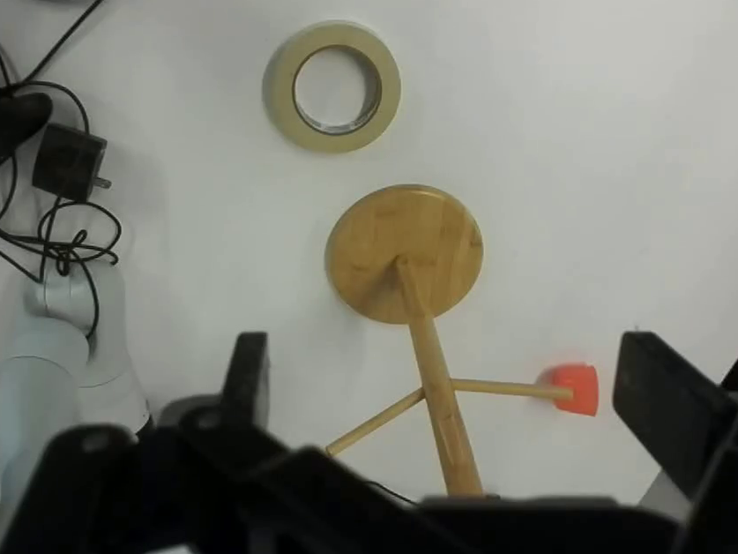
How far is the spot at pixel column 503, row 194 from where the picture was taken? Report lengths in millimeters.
666 millimeters
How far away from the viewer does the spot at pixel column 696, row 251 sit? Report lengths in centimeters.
71.0 centimeters
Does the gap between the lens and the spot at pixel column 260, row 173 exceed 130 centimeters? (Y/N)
N
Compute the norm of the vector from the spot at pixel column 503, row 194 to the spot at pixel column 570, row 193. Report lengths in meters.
0.067 meters
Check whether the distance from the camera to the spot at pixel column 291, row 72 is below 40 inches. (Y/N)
Y
